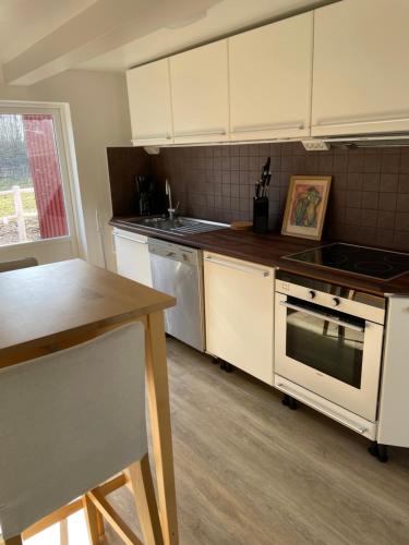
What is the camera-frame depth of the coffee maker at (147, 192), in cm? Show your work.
Edge pixels: (145, 174), (147, 215)
Physical size parallel to the image plane ≈ 39.2 cm
Apparent size = √((147 - 145)² + (215 - 174)²) = 41 px
Focal length ≈ 410 px
Depth = focal length · physical size / apparent size = 410 · 39.2 / 41 = 392.0 cm
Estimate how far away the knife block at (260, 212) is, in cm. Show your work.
Edge pixels: (261, 196), (260, 233)
Physical size parallel to the image plane ≈ 25.6 cm
Apparent size = √((261 - 260)² + (233 - 196)²) = 37 px
Depth = focal length · physical size / apparent size = 410 · 25.6 / 37 = 283.7 cm
